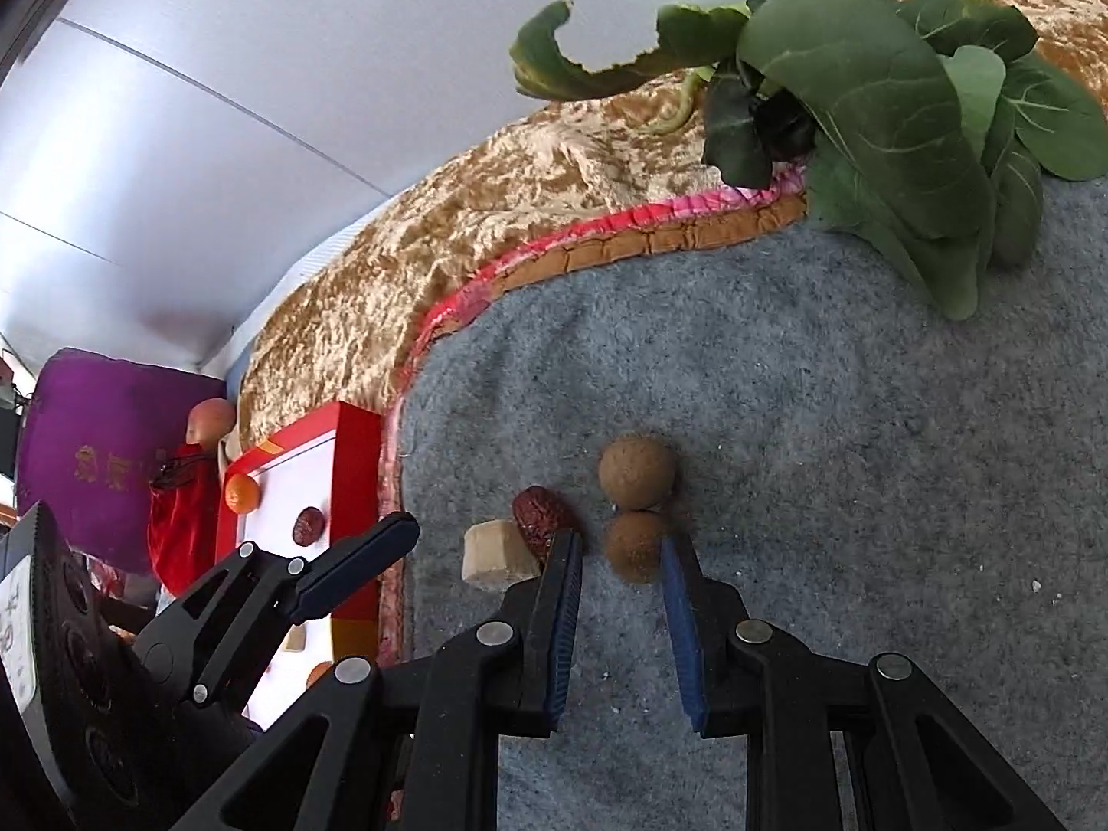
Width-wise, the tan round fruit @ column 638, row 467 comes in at 23 mm.
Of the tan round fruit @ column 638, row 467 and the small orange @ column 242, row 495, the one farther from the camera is the small orange.
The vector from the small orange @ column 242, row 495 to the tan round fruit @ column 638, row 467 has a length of 366 mm.
